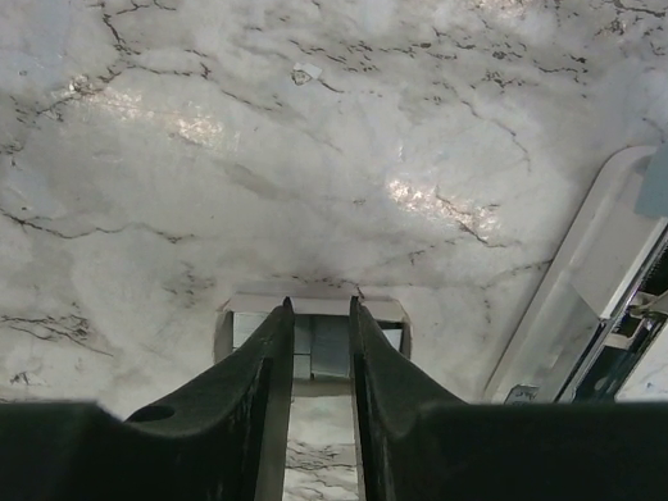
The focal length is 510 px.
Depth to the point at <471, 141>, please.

0.139 meters

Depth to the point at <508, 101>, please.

0.134 meters

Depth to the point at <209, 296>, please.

0.161 meters

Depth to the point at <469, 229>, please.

0.152 meters

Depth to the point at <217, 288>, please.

0.159 meters

